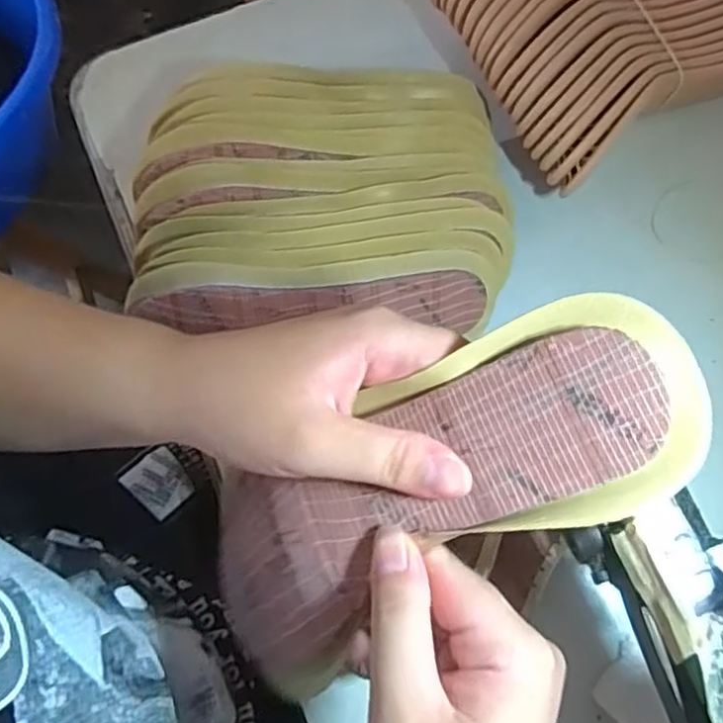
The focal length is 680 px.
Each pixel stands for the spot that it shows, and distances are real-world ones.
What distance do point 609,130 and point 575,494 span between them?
0.298 meters

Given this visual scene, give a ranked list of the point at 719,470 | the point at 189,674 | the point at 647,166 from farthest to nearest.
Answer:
1. the point at 647,166
2. the point at 719,470
3. the point at 189,674

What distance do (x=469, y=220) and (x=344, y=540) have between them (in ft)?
0.845

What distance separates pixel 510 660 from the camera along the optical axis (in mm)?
220

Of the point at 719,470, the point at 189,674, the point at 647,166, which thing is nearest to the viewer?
the point at 189,674

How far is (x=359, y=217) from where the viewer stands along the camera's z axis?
0.441 metres

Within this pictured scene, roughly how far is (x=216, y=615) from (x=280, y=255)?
0.244m

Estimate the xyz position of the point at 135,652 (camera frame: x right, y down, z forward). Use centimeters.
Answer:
(-9.4, 12.4, 31.6)

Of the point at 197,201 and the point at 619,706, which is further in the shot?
the point at 197,201

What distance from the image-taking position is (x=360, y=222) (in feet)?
1.443

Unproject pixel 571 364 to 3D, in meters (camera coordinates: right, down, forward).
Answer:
(0.074, 0.001, 0.225)

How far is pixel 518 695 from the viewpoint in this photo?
21.5cm

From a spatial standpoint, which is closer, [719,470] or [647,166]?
[719,470]

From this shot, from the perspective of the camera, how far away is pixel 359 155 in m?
0.457

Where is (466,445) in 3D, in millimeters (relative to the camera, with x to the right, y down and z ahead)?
(40, 30, 246)

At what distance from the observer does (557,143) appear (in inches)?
17.54

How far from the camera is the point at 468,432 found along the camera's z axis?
0.806 ft

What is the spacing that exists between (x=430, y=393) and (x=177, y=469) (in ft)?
1.104

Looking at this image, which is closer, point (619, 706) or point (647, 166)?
point (619, 706)

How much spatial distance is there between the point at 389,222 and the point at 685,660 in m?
0.302

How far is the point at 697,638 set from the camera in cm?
24.2

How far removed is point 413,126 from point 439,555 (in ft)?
1.062

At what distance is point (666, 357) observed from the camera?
0.694 ft
